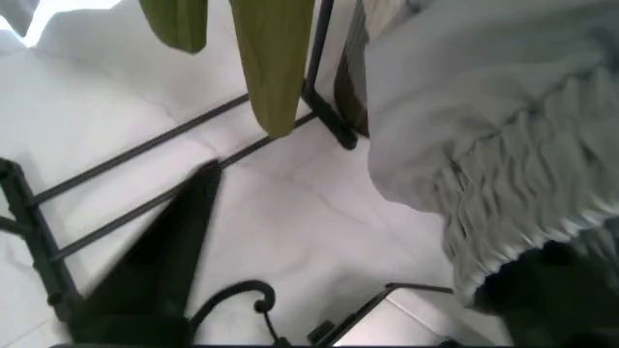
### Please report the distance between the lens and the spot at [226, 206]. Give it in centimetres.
73.4 centimetres

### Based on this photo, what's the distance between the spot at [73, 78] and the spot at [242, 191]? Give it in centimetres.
53.7 centimetres

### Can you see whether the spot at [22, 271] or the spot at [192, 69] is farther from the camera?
the spot at [192, 69]

